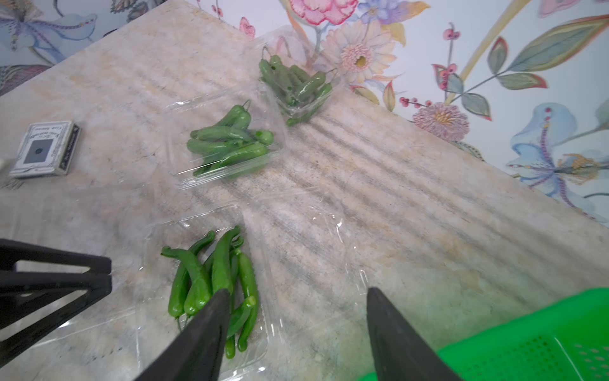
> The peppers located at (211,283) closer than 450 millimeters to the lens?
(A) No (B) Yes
(B)
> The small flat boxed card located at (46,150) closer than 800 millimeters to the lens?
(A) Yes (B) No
(A)
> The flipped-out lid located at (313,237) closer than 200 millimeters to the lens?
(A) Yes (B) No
(B)
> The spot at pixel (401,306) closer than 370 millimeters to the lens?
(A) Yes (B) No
(A)
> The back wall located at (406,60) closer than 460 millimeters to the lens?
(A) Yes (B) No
(A)
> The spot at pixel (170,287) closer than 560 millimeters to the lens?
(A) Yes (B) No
(A)
